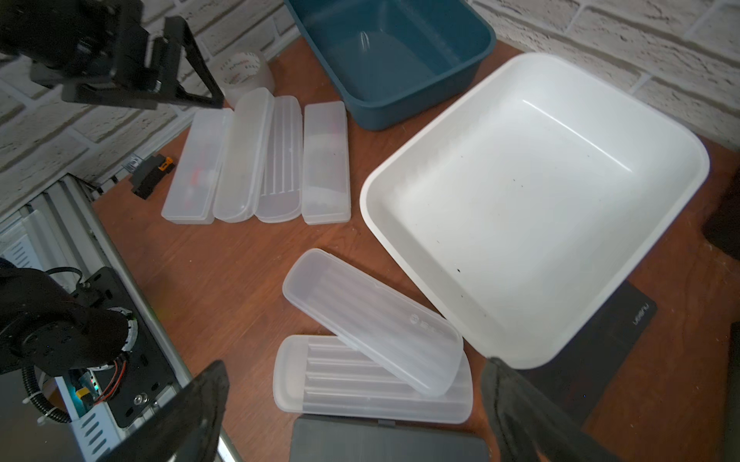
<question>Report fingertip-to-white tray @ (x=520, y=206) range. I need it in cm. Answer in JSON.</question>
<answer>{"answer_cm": 34.3}</answer>
